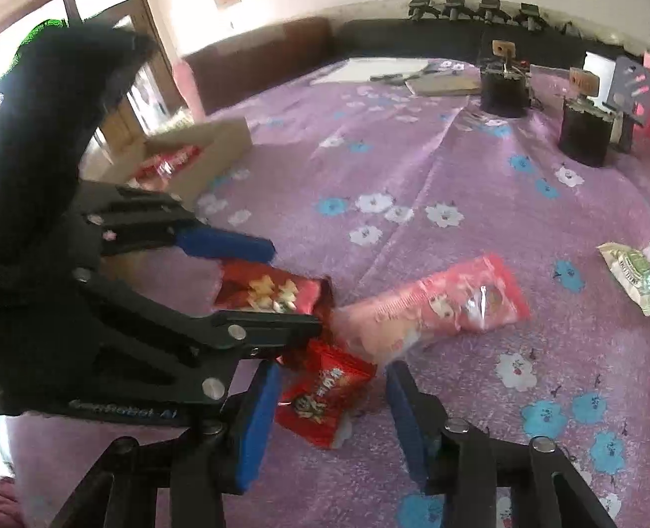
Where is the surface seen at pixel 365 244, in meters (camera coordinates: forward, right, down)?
(0.186, 0.025, -0.012)

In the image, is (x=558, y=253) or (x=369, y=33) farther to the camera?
(x=369, y=33)

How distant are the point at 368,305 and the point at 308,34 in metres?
1.899

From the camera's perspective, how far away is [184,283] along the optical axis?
0.196 metres

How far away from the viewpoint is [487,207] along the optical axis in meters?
0.186

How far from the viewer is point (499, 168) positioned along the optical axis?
21.1 centimetres

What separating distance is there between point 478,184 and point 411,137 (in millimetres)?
99

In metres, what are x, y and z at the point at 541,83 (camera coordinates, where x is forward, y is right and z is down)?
(0.276, 0.282, -0.246)

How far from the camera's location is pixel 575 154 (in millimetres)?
208

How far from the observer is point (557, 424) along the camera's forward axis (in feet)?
0.287

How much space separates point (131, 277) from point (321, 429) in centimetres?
19.9

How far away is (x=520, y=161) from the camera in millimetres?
213

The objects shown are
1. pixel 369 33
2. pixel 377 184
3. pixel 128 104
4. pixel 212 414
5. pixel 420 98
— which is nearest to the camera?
pixel 212 414

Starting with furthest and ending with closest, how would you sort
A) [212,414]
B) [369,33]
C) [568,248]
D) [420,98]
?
[369,33]
[420,98]
[568,248]
[212,414]

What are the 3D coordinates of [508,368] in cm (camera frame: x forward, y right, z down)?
(11.3, 8.2, 4.5)

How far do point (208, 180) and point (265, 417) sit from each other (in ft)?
0.858

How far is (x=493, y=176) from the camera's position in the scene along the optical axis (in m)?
0.206

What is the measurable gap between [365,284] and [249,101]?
0.494 m

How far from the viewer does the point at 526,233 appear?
16.3cm

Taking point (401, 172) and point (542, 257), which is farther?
point (401, 172)

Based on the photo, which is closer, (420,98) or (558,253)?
(558,253)

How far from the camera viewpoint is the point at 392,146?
0.265 metres

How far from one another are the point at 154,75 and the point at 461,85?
3488 millimetres
